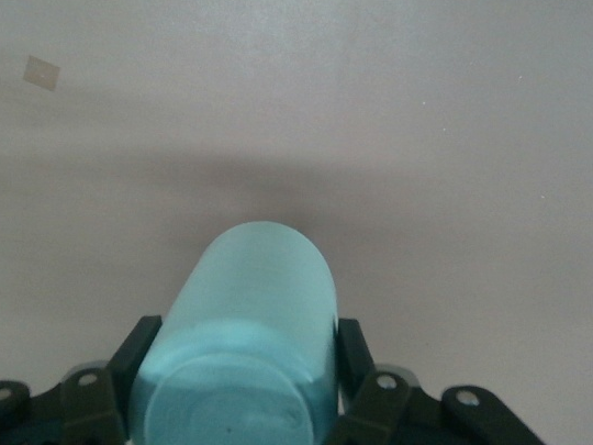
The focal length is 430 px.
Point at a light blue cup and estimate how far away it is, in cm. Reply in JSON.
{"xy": [237, 370], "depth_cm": 11.3}
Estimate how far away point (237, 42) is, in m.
0.38
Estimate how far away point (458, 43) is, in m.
0.38
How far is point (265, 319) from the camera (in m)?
0.12
